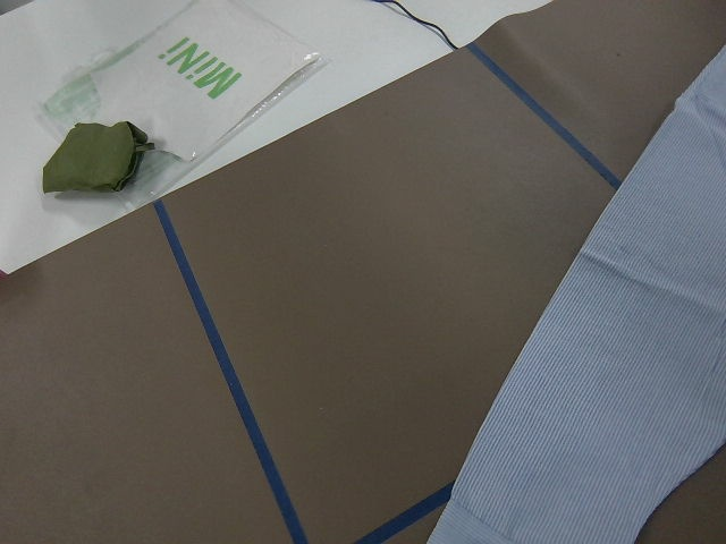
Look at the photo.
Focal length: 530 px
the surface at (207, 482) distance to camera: 42 cm.
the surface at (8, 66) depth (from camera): 89 cm.
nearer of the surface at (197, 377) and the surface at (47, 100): The surface at (197, 377).
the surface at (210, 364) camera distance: 47 cm.
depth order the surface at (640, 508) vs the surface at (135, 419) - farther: The surface at (135, 419).
